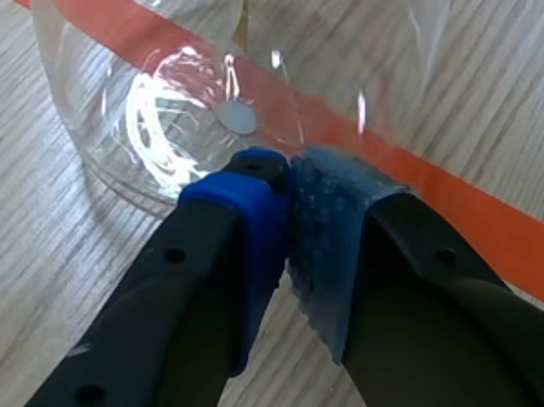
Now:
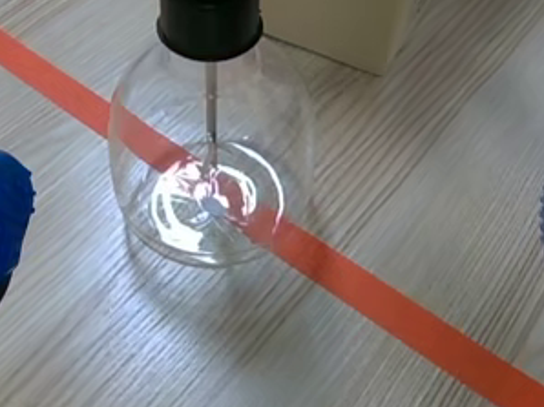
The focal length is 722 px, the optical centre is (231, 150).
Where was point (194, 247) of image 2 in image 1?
hidden
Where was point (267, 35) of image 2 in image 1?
out of view
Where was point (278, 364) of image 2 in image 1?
hidden
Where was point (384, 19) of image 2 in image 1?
out of view
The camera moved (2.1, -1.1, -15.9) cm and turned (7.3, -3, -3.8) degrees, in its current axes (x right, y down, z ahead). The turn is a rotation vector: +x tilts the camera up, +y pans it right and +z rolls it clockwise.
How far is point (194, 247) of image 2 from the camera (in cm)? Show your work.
Match in image 1: hidden, so can't triangulate
Depth: about 32.5 cm
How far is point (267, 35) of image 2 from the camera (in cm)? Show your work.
Match in image 1: out of view, so can't triangulate
Depth: about 44.0 cm
